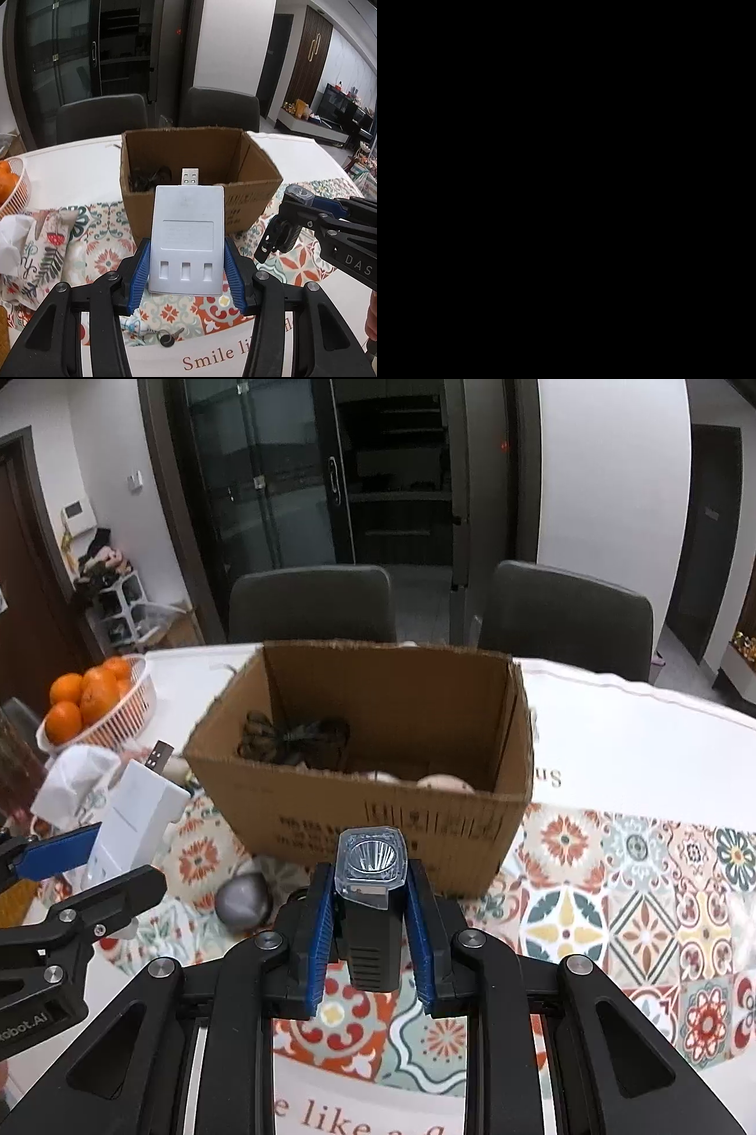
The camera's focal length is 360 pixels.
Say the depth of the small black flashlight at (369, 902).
4 inches

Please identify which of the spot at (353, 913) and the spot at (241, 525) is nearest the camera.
The spot at (353, 913)

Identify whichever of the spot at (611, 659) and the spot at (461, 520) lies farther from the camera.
The spot at (461, 520)

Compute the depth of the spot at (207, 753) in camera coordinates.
10 inches

